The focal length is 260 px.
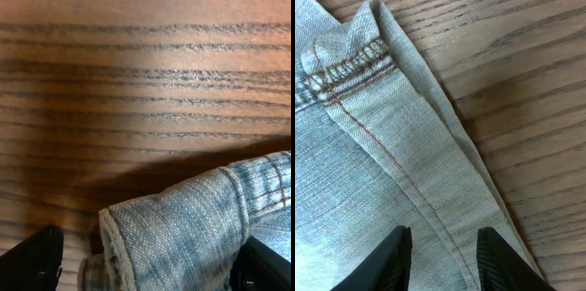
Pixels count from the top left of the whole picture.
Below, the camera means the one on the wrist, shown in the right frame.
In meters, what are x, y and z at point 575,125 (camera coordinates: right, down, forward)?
(0.066, -0.010, 0.127)

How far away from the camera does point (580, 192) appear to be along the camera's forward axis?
13.5 centimetres

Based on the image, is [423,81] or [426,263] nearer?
[423,81]

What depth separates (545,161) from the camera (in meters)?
0.133

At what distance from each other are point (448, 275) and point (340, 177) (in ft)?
0.268

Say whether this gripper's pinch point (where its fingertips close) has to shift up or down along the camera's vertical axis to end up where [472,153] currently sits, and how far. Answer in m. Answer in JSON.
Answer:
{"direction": "up", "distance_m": 0.031}

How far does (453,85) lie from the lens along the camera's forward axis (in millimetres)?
127

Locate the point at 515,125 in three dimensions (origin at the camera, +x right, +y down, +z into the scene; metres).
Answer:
(0.037, -0.010, 0.129)

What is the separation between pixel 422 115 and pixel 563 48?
7.2cm

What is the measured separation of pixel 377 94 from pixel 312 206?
0.073 m

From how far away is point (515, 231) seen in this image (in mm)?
143

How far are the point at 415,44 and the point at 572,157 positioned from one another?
0.095 metres

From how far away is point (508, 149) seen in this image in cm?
13.2

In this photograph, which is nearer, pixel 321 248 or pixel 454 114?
pixel 454 114

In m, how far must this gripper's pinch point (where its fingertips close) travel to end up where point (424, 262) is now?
0.062

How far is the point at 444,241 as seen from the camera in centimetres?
14.4

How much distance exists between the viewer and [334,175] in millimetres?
138

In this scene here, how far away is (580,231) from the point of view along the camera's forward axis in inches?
5.55

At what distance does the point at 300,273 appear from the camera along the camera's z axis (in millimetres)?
157

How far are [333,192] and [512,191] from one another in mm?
95

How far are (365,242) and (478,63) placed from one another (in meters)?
0.114

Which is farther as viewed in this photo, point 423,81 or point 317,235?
point 317,235

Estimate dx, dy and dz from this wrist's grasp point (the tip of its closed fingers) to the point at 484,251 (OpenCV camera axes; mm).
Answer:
(13, -1, -12)

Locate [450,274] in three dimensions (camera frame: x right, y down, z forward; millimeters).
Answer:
(6, 74, 149)

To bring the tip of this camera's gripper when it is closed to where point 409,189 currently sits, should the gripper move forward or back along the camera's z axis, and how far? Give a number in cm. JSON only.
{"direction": "forward", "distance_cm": 4.2}
